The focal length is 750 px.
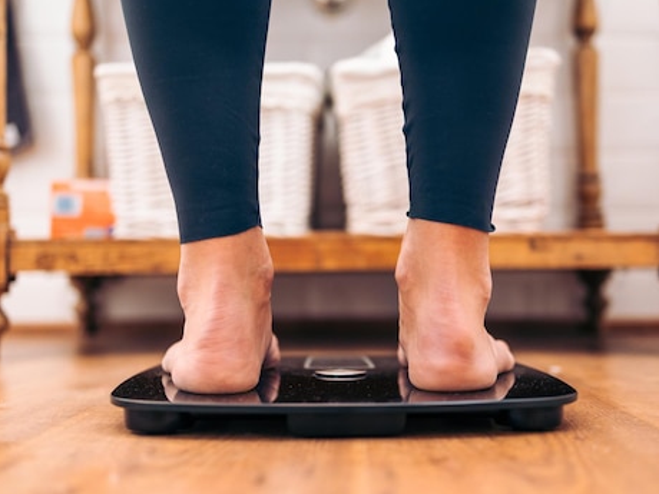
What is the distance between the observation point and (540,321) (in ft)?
5.33

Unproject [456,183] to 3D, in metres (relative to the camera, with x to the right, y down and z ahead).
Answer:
(0.10, -0.05, 0.60)

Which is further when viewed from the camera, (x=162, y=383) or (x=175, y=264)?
(x=175, y=264)

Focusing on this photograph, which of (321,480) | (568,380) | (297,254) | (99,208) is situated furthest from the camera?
(99,208)

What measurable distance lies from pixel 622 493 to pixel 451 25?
0.36 metres

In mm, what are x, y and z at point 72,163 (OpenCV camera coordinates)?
(-554, -179, 1641)

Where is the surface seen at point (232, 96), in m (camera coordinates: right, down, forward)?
(-0.08, -0.12, 0.60)

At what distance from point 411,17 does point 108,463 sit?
1.32 ft

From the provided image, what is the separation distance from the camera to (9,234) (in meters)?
1.18

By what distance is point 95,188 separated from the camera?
1360mm

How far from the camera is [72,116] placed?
1641mm

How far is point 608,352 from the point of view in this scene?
122cm

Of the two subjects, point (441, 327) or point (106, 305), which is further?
point (106, 305)

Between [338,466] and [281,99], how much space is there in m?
0.82

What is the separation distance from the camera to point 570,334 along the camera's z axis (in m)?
1.54

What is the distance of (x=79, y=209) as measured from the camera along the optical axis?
4.41 ft

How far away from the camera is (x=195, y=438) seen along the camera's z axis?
0.61 m

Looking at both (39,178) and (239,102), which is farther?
(39,178)

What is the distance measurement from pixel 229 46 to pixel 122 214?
0.71 metres

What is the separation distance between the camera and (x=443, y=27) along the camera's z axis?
58cm

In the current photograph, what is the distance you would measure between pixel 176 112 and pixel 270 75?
64cm

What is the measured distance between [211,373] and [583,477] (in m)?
0.31

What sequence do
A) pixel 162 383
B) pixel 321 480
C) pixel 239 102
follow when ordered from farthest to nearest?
pixel 162 383 → pixel 239 102 → pixel 321 480
